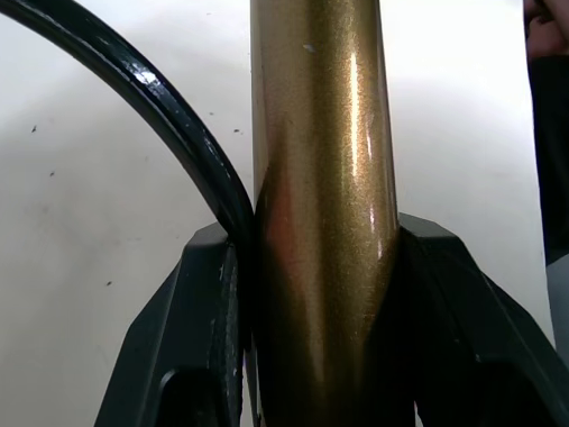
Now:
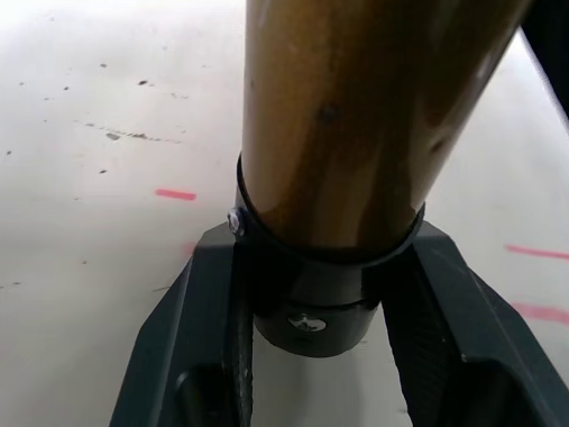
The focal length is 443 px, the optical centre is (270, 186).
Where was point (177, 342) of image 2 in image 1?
on the gripper
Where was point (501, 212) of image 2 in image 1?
hidden
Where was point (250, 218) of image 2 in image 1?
on the gripper
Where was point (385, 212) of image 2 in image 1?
on the gripper
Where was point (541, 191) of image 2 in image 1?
hidden
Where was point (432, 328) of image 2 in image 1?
on the gripper
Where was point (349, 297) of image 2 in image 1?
on the gripper
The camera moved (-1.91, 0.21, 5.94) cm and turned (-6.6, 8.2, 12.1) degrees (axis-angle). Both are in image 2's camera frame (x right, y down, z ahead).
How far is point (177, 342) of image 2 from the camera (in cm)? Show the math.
Same point in image 1: it moves with the camera, so can't triangulate
Estimated depth ≈ 6.0 cm
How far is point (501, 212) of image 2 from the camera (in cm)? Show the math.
Same point in image 1: hidden, so can't triangulate
Estimated depth ≈ 13.6 cm
